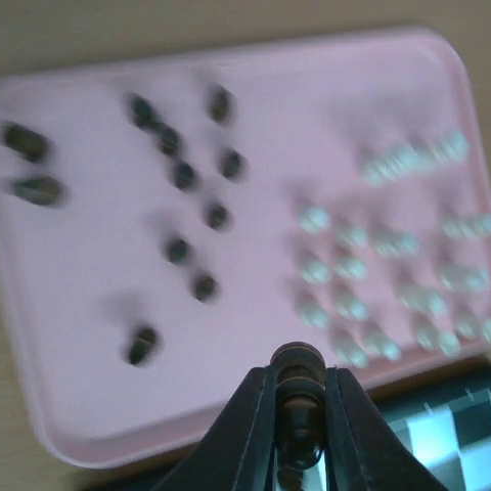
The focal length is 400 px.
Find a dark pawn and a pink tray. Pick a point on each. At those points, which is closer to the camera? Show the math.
Dark pawn: at (29, 143), depth ≈ 20.5 cm
Pink tray: at (81, 268), depth ≈ 23.1 cm
Comparison: 20.5 < 23.1
Closer: dark pawn
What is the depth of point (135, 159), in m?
0.238
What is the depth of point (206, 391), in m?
0.246
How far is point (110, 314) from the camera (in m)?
0.234
